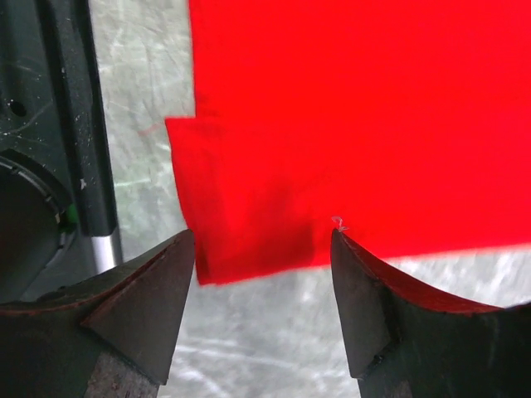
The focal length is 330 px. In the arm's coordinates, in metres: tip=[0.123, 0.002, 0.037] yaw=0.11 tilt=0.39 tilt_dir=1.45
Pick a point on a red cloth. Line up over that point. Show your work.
Red cloth: at (378, 115)
Going straight down, the gripper lands at: (257, 207)
Error right in the image ≈ 0.060 m
Error up in the image ≈ 0.046 m
Image right, in the arm's axes = (cos(yaw), sin(yaw)) = (cos(0.11), sin(0.11)) = (0.994, 0.110)
Image up, in the arm's axes = (-sin(yaw), cos(yaw)) = (-0.110, 0.994)
Move = error right * image right + error up * image up = 0.060 * (0.994, 0.110) + 0.046 * (-0.110, 0.994) = (0.055, 0.052) m
Goal = tip + move = (0.123, 0.002) + (0.055, 0.052) = (0.178, 0.054) m
Length of the move = sqrt(0.055^2 + 0.052^2) = 0.076 m
Lined up before moving (within 0.02 m)? 0.076 >= 0.02, so no
